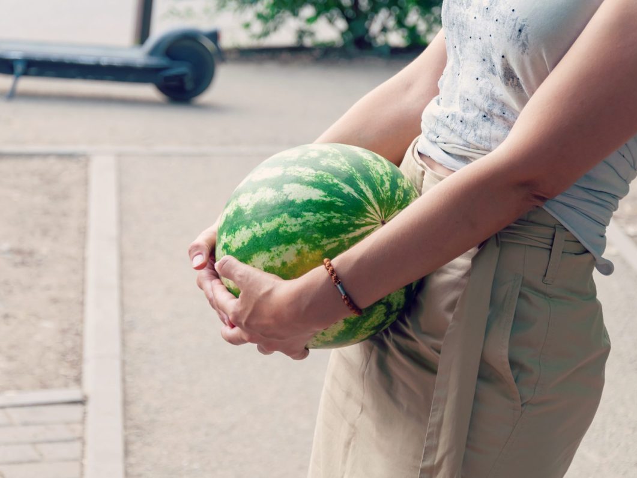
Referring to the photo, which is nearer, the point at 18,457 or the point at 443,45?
the point at 443,45

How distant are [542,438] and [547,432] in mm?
15

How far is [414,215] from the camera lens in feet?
4.89

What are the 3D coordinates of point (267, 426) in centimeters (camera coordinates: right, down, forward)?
(-23, 83, 368)

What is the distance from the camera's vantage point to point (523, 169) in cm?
141

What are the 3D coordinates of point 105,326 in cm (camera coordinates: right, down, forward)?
(-110, 45, 429)

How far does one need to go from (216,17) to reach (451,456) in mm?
10312

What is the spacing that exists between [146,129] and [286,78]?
2.84 metres

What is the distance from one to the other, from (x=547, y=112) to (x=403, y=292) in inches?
18.0

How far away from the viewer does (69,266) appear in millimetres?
4953

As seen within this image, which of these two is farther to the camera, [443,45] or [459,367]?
[443,45]

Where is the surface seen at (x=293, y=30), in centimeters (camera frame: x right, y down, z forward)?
(-36, -304, 1219)

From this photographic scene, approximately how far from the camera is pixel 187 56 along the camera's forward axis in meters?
8.41

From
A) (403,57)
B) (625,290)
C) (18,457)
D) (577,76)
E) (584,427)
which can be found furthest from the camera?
(403,57)

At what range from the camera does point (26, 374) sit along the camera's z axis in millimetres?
3865

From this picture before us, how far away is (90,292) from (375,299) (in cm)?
337

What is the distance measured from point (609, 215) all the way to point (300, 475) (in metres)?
2.14

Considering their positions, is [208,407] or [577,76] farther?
[208,407]

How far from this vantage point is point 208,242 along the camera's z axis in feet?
6.19

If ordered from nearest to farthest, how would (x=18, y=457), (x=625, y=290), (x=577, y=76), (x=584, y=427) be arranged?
(x=577, y=76), (x=584, y=427), (x=18, y=457), (x=625, y=290)

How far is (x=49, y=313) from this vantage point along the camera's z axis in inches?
174

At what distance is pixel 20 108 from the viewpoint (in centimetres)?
790

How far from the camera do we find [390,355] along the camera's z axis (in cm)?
175
